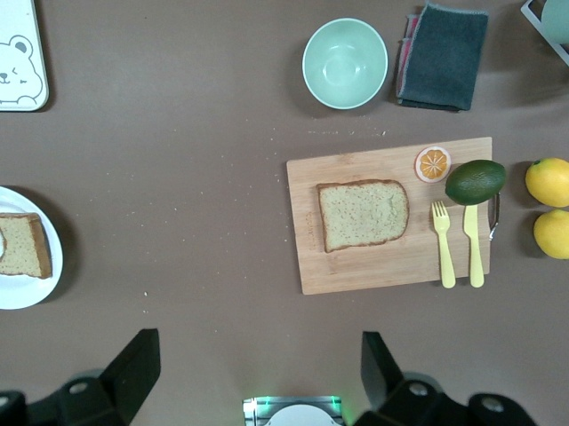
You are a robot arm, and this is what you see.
Query: The surface at (97, 164) and the surface at (494, 106): distance? Answer in a sentence.
Result: From the surface at (97, 164) to the surface at (494, 106) it is 65.6cm.
Query: Would you say the surface at (332, 395) lies more than 50cm from where the camera is?
Result: yes
Query: The surface at (452, 101) and the surface at (212, 327): which is further from the camera? Answer in a sentence.
Result: As for the surface at (452, 101) and the surface at (212, 327), the farther away is the surface at (212, 327).
